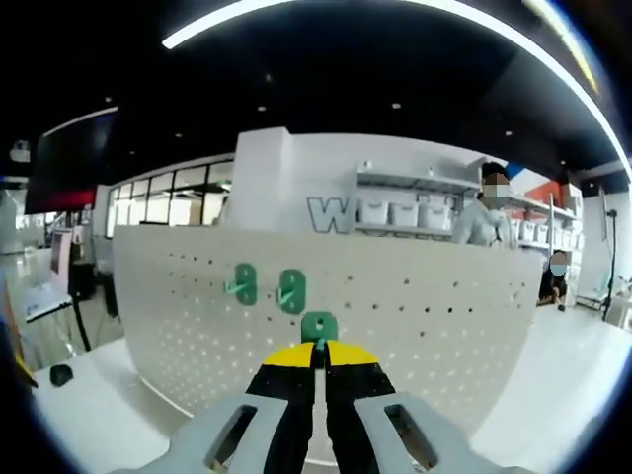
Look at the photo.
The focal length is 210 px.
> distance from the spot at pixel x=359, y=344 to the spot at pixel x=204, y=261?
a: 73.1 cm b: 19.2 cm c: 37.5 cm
b
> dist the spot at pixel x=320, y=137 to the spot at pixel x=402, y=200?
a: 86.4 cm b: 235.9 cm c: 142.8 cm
c
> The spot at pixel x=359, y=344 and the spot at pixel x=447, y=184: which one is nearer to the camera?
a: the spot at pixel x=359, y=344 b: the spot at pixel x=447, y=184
a
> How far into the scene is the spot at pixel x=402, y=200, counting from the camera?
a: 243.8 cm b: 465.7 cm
a
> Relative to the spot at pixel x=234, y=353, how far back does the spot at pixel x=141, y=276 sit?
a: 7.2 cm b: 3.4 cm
b
